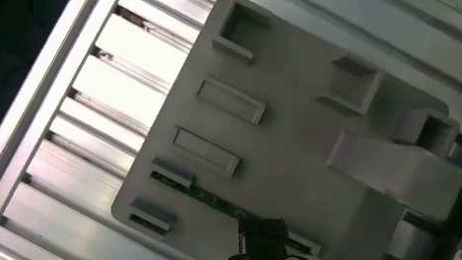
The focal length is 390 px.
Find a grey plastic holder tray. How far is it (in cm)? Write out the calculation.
Location: (264, 97)
Opposite edges: (165, 101), (398, 219)
Apparent size = sqrt((398 - 165)^2 + (219 - 101)^2) = 261 px
True size: about 21.5 cm
Distance = focal length * true size / apparent size = 390 * 21.5 / 261 = 32.1 cm
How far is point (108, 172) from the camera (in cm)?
32.4
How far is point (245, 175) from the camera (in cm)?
31.6
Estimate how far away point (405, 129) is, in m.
0.302
